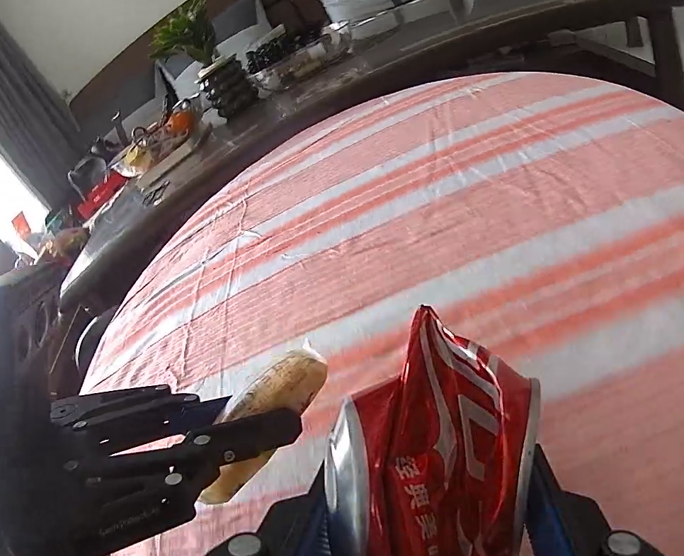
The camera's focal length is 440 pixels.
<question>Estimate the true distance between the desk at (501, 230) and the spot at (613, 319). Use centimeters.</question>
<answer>~10.3 cm</answer>
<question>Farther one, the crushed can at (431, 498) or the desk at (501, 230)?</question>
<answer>the desk</answer>
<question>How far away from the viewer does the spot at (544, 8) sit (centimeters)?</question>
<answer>~54.4 cm</answer>
